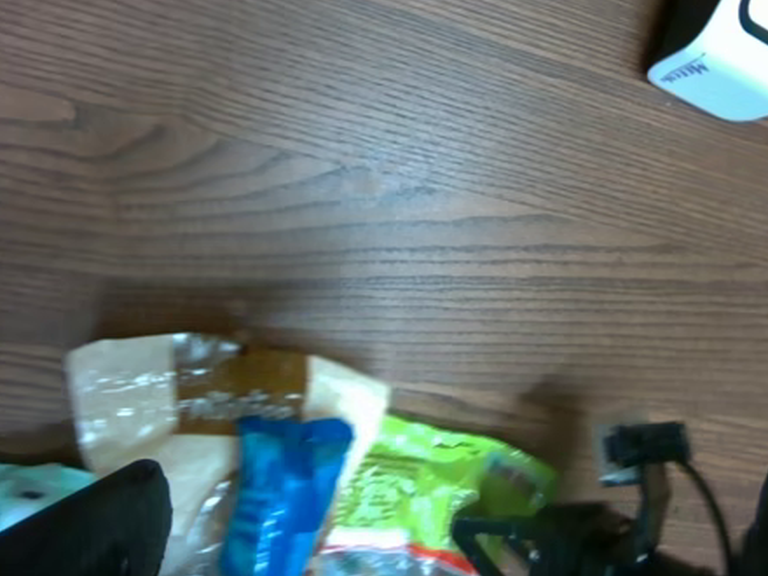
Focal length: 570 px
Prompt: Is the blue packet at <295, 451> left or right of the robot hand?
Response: left

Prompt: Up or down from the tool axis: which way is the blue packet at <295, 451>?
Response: down

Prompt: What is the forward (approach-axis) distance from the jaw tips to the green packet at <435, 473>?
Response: 0.208 m

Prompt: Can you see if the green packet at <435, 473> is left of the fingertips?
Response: yes

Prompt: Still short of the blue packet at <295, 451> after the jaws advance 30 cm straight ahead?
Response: no

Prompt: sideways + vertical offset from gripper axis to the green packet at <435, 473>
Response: left 0.012 m, down 0.196 m

